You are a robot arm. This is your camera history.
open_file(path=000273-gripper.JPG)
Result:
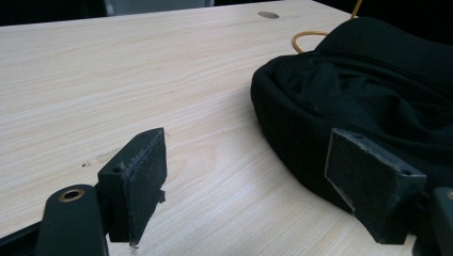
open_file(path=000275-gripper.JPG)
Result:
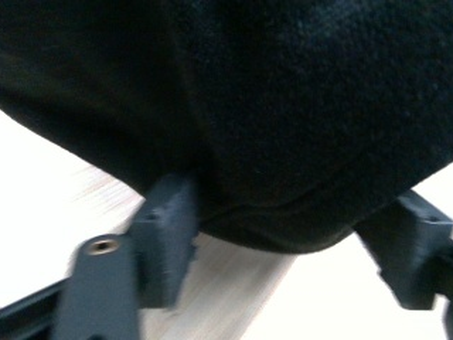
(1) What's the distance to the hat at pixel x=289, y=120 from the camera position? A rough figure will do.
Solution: 9 centimeters
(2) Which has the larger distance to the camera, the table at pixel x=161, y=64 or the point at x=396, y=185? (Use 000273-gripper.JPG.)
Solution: the table at pixel x=161, y=64
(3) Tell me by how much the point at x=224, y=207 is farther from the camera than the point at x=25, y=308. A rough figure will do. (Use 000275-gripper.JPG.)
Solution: 3 centimeters
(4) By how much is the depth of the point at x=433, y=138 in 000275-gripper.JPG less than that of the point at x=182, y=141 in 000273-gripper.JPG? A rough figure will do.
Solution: 14 centimeters
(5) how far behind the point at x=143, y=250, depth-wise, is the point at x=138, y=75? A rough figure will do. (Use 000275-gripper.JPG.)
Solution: 3 centimeters
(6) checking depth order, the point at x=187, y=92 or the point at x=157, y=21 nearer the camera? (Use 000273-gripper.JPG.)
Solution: the point at x=187, y=92
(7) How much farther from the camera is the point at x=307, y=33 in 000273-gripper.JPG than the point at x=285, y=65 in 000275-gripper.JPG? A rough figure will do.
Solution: 38 centimeters
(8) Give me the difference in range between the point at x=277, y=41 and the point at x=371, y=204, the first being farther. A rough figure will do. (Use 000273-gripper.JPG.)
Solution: 34 centimeters
